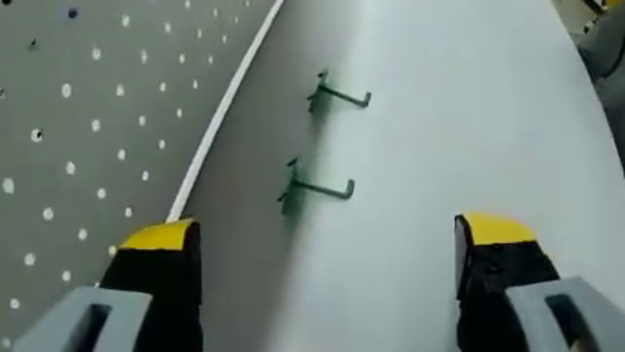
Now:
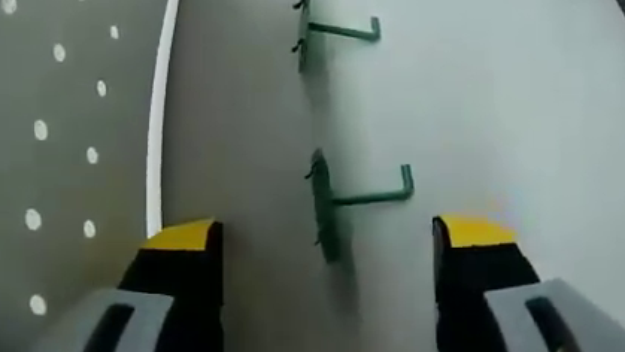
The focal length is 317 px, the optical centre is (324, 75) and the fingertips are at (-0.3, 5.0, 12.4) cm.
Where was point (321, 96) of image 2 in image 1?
[317, 129]
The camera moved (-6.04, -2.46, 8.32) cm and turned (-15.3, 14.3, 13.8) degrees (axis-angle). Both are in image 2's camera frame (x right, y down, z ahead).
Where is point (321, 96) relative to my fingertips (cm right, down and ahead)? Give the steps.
Match in image 1: (317, 129)
Lens distortion: small
Without the rotation = (317, 129) rotated by (15.3, -14.3, -13.8) degrees = (240, 54)
Disparity in x = 240 − 321 = -81 px
Pixels from centre = 240 − 324 = -84 px
Depth = (focal length × move right − pixels from centre × move ahead) ÷ disparity = (317 × (-6.04) − (-84) × 8.32) ÷ (-81) = (-1914.68 − (-698.88)) ÷ (-81) = -1215.8 ÷ (-81) = 15.0 cm
Right of the camera = (x − centre x) × depth ÷ focal length = (321 − 324) × 15.0 ÷ 317 = -0.1 cm
Down from the camera = (y − centre y) × depth ÷ focal length = (96 − 75) × 15.0 ÷ 317 = 1.0 cm
Offset = (right, down, depth) − fingertips = (-0.1, 1.0, 15.0) − (-0.3, 5.0, 12.4) = (0.2, -4.0, 2.6) cm
Is that point where the fingertips would close? no
